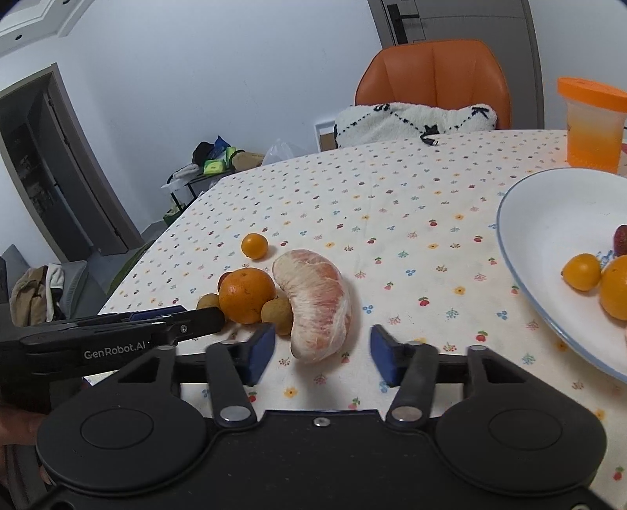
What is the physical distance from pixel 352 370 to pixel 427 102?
857 mm

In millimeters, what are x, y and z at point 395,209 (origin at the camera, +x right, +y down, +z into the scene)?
(71, -49, 277)

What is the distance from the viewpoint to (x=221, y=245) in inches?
12.87

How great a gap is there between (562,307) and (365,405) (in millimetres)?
134

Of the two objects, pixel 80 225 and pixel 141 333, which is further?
pixel 80 225

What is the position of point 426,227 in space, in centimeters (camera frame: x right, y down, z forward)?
(9.0, -2.8, 24.2)

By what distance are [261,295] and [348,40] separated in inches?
63.23

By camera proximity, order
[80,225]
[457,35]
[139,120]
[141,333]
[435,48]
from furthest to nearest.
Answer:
[80,225] > [139,120] > [457,35] > [435,48] > [141,333]

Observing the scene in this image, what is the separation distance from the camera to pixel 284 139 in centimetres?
172.9

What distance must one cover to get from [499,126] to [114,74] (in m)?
2.540

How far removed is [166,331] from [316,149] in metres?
1.726

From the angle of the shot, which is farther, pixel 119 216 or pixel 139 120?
pixel 119 216

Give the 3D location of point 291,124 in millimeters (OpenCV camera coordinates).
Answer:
(-185, -830, 1655)

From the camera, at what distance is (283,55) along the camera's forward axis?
1.368m

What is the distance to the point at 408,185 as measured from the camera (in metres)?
0.308

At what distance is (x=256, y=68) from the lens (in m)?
1.439

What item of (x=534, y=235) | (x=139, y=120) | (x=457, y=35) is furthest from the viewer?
(x=139, y=120)

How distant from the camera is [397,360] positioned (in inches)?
3.67

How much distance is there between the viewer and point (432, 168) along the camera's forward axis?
1.072 feet

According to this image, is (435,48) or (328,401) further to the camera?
(435,48)

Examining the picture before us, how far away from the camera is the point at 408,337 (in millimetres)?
167

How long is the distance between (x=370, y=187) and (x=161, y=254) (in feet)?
0.965

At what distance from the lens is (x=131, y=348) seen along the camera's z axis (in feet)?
0.397
